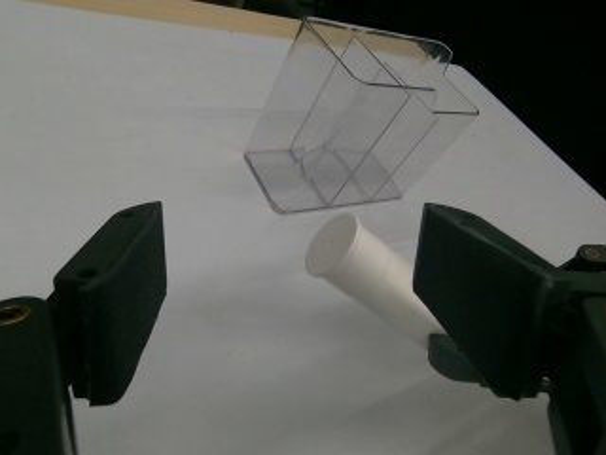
<question>How far is pixel (343, 80) from me, looking through this camera? Tell me briefly.</question>
<answer>Maybe 20.5 centimetres.</answer>
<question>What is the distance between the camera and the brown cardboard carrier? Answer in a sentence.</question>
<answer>There isn't a brown cardboard carrier in this view.</answer>
<question>What's the distance to pixel (453, 124) from the camera position? Tell me briefly.</question>
<answer>About 27.2 centimetres.</answer>
<question>Is it pixel (27, 355) or the white tube that's closer to the camera? Answer in a sentence.</question>
<answer>The closer one is pixel (27, 355).</answer>
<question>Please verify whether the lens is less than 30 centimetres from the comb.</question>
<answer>I'd need a view that shows the comb, and this one doesn't.</answer>
